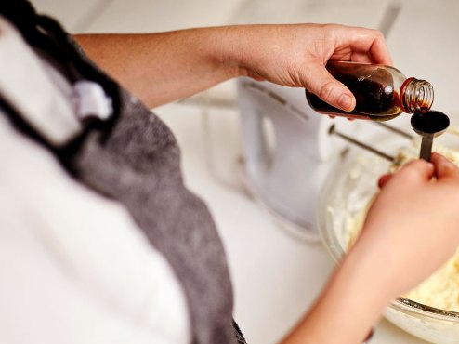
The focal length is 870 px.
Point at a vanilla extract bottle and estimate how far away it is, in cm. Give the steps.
Pixel: (376, 92)
Opposite edges: (306, 91), (433, 96)
Apparent size = √((433 - 306)² + (96 - 91)²) = 127 px
Real size ≈ 11.0 cm
Distance = focal length × real size / apparent size = 870 × 11.0 / 127 = 75.4 cm
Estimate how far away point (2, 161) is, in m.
0.540
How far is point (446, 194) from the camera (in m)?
0.652
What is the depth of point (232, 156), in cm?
109.4
